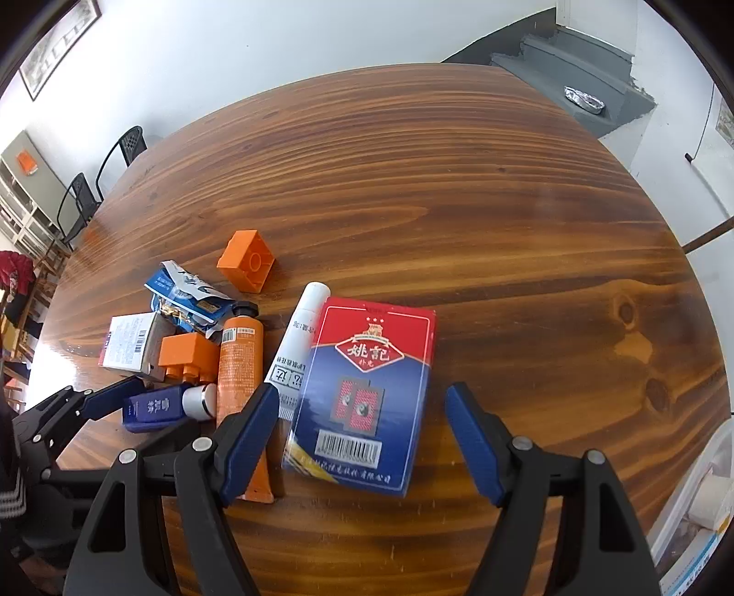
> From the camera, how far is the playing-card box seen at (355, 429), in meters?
0.116m
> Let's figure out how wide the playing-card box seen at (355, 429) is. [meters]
0.056m
